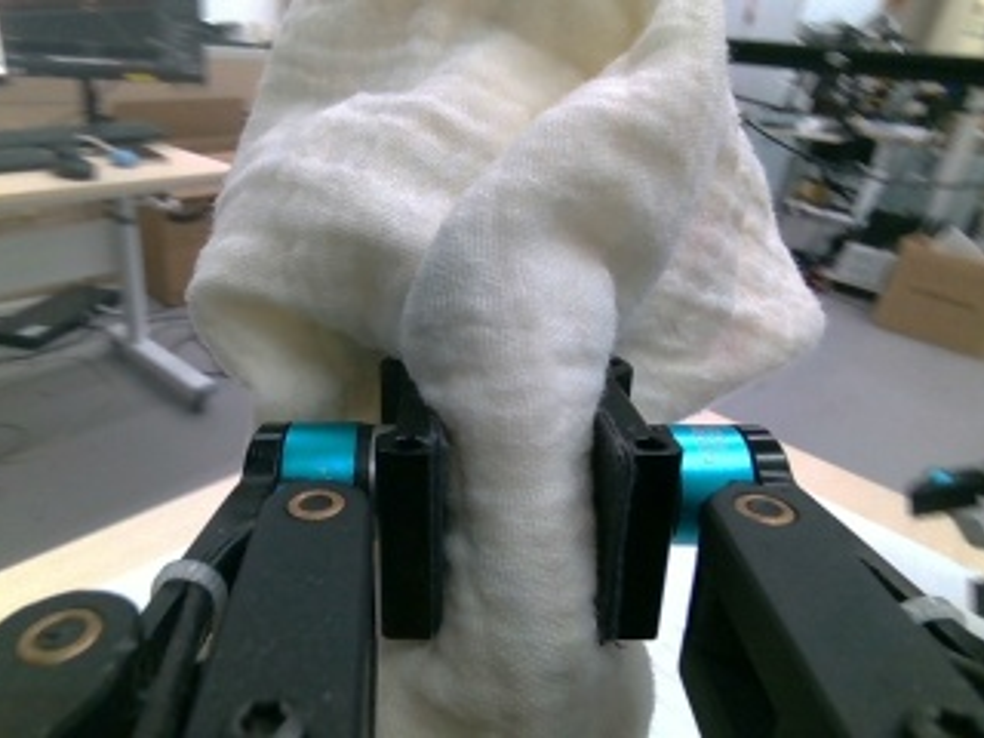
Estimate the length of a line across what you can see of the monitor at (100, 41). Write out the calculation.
Real size ≈ 44.4 cm
Endpoints: (4, 41), (201, 41)
Size in the image = 201 - 4 = 197 px
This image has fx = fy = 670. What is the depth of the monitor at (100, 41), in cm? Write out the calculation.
Depth = focal length × real size / size in the image = 670 × 44.4 / 197 = 151.0 cm
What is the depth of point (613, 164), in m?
0.09
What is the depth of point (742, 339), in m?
0.13
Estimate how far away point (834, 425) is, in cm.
205.3
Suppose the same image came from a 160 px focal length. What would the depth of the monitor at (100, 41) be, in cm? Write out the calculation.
Depth = focal length × real size / size in the image = 160 × 44.4 / 197 = 36.1 cm
